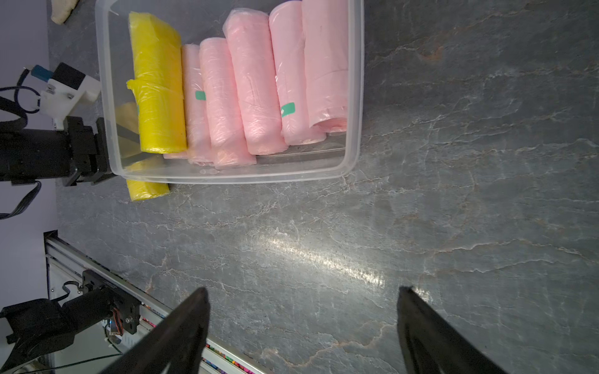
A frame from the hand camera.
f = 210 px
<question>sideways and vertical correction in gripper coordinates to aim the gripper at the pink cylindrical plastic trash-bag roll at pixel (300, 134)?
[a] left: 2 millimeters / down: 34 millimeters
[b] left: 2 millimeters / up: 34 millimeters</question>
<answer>[b] left: 2 millimeters / up: 34 millimeters</answer>
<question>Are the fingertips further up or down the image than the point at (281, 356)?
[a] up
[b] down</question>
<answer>[a] up</answer>
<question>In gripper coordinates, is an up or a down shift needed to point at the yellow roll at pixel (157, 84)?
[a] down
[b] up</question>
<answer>[b] up</answer>
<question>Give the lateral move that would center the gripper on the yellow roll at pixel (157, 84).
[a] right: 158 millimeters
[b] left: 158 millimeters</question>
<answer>[b] left: 158 millimeters</answer>
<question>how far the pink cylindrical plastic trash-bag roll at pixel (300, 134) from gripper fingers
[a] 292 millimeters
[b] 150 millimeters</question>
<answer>[b] 150 millimeters</answer>
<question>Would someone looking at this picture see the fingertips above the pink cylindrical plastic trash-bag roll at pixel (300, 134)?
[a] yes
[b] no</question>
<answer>[b] no</answer>
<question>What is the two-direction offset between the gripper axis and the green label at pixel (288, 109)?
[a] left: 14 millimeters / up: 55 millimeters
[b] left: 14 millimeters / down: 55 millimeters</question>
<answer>[a] left: 14 millimeters / up: 55 millimeters</answer>
